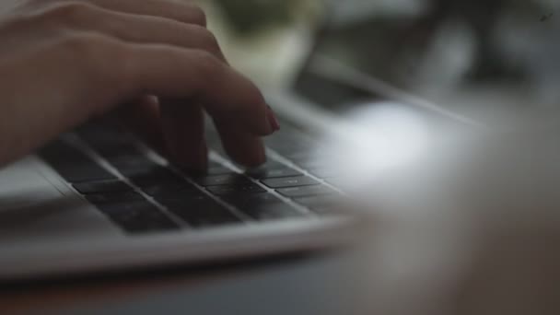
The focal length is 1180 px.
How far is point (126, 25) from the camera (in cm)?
37.6
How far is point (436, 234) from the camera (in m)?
0.285
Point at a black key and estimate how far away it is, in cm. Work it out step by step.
Location: (138, 217)
Opposite edges: (98, 207), (178, 226)
Size in pixels = √((178 - 98)² + (226 - 207)²) = 82 px
Physical size ≈ 2.4 cm
Distance = focal length × physical size / size in pixels = 1180 × 2.4 / 82 = 34.5 cm
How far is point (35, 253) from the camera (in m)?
0.310
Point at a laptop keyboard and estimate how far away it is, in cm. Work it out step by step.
Location: (186, 193)
Opposite edges: (40, 155), (338, 193)
Size in pixels = √((338 - 40)² + (193 - 155)²) = 300 px
Physical size ≈ 10.0 cm
Distance = focal length × physical size / size in pixels = 1180 × 10.0 / 300 = 39.3 cm
